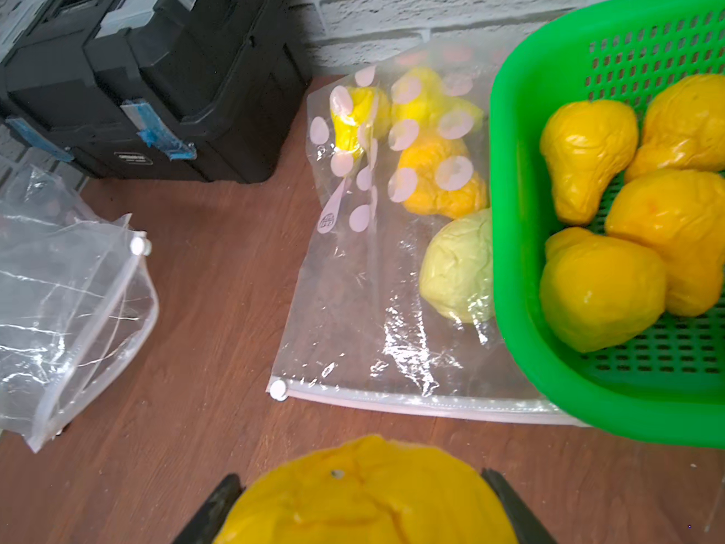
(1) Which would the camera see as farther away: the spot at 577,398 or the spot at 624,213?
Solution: the spot at 624,213
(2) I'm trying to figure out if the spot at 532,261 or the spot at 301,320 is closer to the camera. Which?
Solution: the spot at 532,261
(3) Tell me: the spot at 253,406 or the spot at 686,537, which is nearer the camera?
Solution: the spot at 686,537
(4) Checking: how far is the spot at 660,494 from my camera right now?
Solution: 216 mm
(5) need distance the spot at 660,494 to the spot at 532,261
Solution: 149 mm
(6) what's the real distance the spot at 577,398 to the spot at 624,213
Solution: 126 mm
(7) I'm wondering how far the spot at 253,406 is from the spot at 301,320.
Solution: 86 mm
